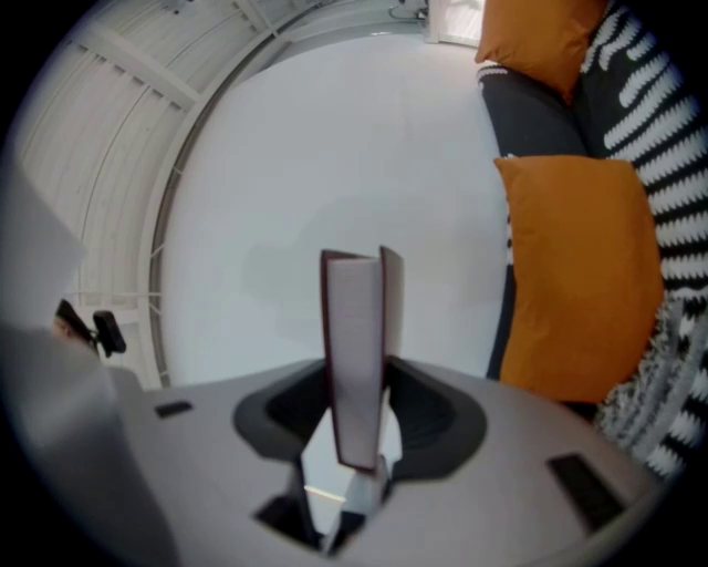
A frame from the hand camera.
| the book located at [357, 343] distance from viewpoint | 9.1 cm |
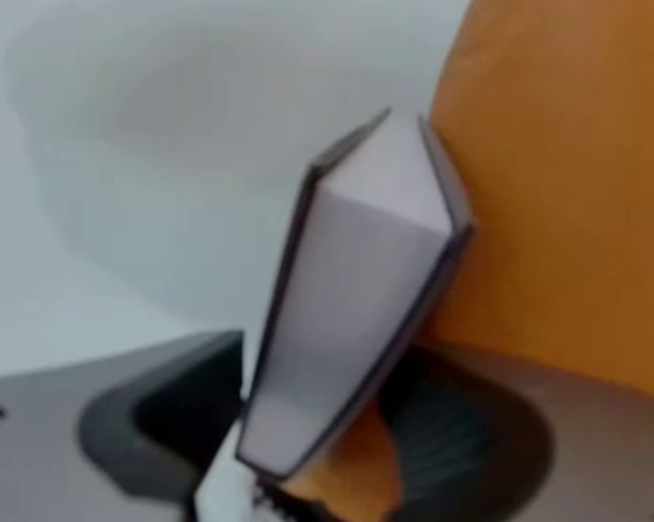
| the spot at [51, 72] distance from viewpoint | 25.5 cm |
